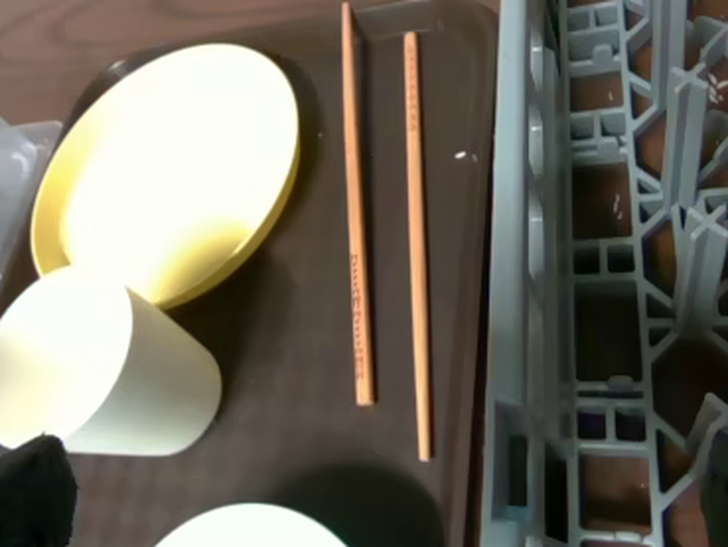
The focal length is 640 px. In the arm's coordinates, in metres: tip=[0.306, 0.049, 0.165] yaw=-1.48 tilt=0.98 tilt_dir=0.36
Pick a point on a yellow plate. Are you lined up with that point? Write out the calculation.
Yellow plate: pixel (168, 182)
Spot straight below the gripper: (486, 538)
Error right in the picture ≈ -0.202 m
Error up in the picture ≈ 0.214 m
Picture right, in the arm's axes = (cos(yaw), sin(yaw)) = (cos(-1.48), sin(-1.48)) = (0.091, -0.996)
Picture up, in the arm's axes = (-sin(yaw), cos(yaw)) = (0.996, 0.091)
Move = error right · picture right + error up · picture up = -0.202 · (0.091, -0.996) + 0.214 · (0.996, 0.091) = (0.195, 0.221) m
Target = tip + move = (0.306, 0.049) + (0.195, 0.221) = (0.501, 0.270) m
Distance to move = √(0.195² + 0.221²) = 0.295 m
Lined up (within 0.02 m)? 0.295 ≥ 0.02, so no
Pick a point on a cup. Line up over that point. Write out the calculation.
Cup: pixel (97, 376)
Spot straight below the gripper: (486, 538)
Error right in the picture ≈ -0.154 m
Error up in the picture ≈ 0.064 m
Picture right, in the arm's axes = (cos(yaw), sin(yaw)) = (cos(-1.48), sin(-1.48)) = (0.091, -0.996)
Picture up, in the arm's axes = (-sin(yaw), cos(yaw)) = (0.996, 0.091)
Move = error right · picture right + error up · picture up = -0.154 · (0.091, -0.996) + 0.064 · (0.996, 0.091) = (0.050, 0.159) m
Target = tip + move = (0.306, 0.049) + (0.050, 0.159) = (0.356, 0.208) m
Distance to move = √(0.050² + 0.159²) = 0.167 m
Lined up before moving (within 0.02 m)? 0.167 ≥ 0.02, so no
